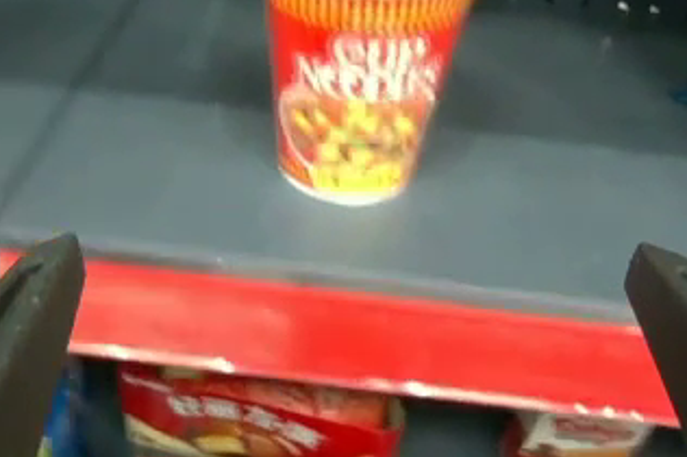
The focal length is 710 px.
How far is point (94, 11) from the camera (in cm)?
45.1
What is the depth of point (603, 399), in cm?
30.0
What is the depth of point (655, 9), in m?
0.48
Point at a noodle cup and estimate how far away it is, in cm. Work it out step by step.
Position in the image: (355, 55)
Edges: (272, 57), (460, 34)
Span in the image = sqrt((460 - 272)^2 + (57 - 34)^2) = 189 px
True span: about 7.5 cm
Distance = focal length * true span / span in the image = 710 * 7.5 / 189 = 28.2 cm
